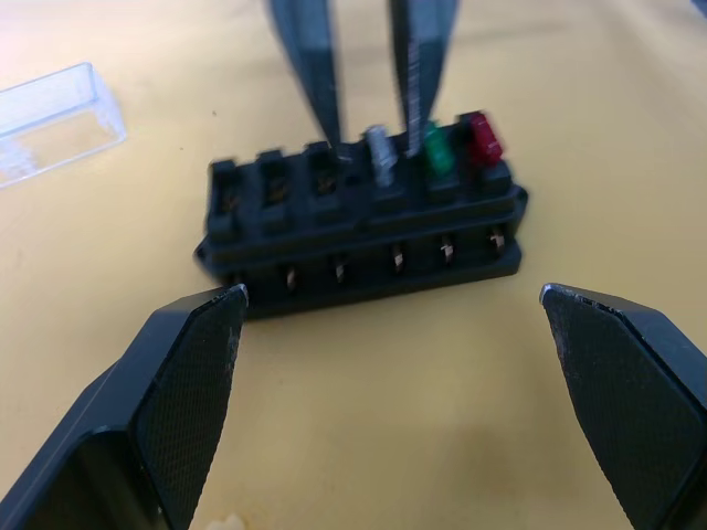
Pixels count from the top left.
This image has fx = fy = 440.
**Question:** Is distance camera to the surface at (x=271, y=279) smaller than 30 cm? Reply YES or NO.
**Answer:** YES

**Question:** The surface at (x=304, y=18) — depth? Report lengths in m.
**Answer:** 0.105 m

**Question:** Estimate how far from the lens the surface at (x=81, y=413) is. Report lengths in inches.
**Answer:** 2.3 in

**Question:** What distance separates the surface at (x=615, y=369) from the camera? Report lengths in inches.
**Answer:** 2.9 in

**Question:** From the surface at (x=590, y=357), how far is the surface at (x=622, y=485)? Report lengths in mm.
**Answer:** 22 mm

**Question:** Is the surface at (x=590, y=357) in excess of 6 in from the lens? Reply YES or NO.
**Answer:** NO

